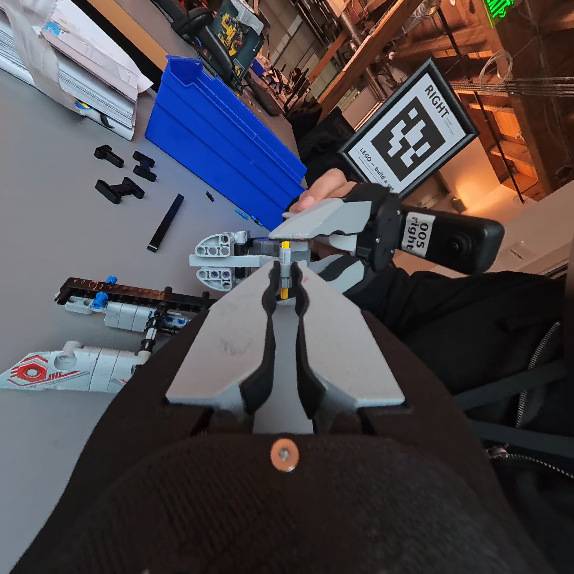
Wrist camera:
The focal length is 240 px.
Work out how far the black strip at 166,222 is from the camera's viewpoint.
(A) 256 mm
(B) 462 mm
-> (A)
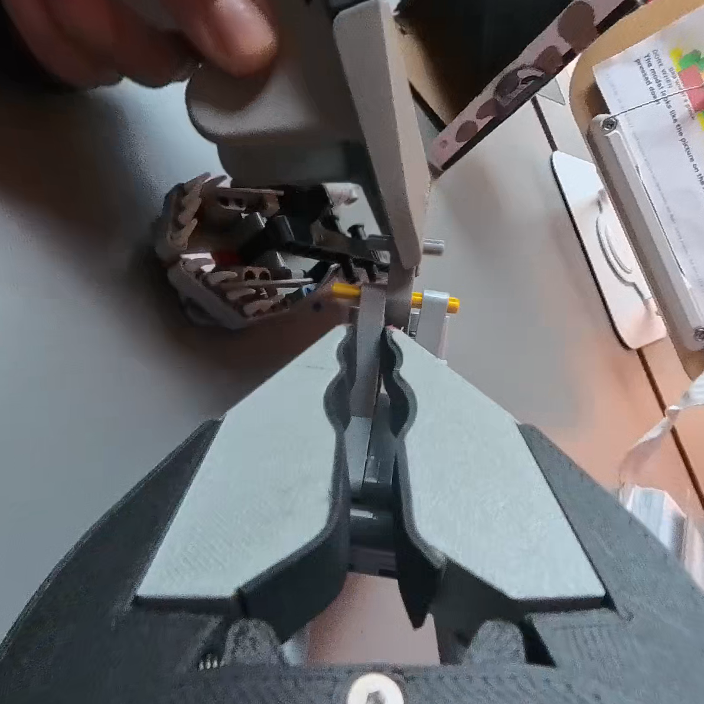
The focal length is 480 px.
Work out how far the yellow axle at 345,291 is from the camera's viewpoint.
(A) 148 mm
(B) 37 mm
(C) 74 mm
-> (A)
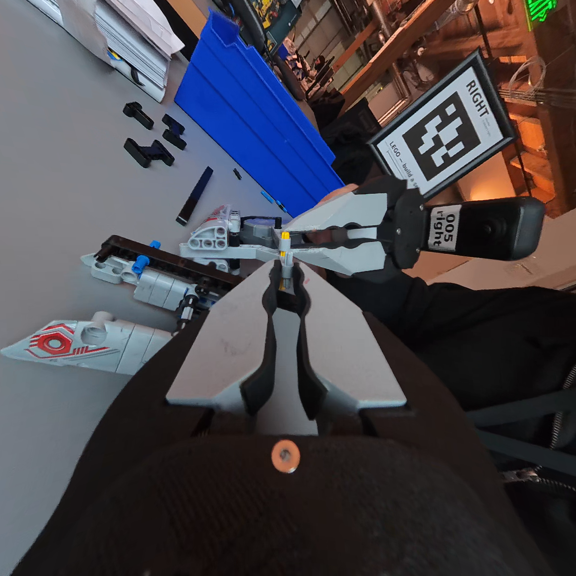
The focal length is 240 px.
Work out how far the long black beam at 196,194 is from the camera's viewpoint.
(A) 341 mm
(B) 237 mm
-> (B)
